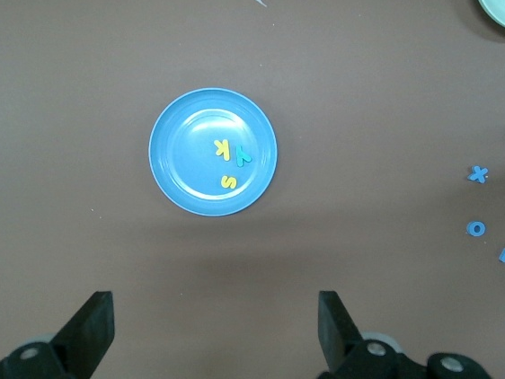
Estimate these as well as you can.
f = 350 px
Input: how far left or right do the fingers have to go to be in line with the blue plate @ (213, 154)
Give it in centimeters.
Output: left by 3
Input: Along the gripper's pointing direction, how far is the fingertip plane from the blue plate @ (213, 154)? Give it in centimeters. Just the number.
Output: 39
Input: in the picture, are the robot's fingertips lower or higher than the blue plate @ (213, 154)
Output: lower
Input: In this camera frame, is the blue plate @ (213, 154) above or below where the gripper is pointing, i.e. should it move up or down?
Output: up
